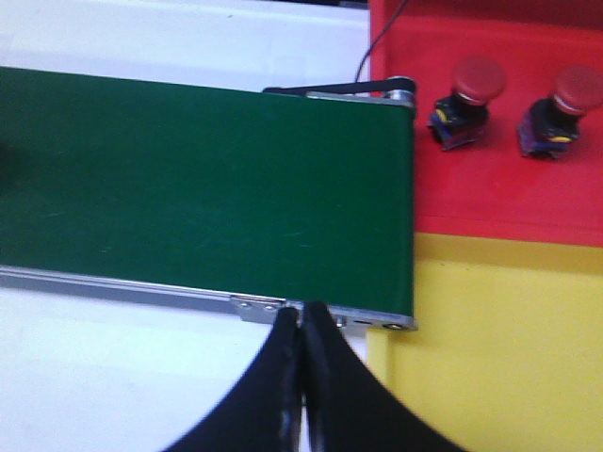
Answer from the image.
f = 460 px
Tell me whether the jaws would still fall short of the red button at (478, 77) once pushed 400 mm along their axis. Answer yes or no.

no

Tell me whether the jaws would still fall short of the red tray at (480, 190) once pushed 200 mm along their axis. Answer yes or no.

yes

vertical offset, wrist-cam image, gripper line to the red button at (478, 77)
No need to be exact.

46 mm up

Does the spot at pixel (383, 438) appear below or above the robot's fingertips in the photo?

below

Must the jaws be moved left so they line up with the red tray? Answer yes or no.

no

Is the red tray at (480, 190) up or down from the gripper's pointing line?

down

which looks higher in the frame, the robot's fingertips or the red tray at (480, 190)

the red tray at (480, 190)

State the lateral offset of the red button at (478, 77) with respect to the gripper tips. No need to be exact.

122 mm right

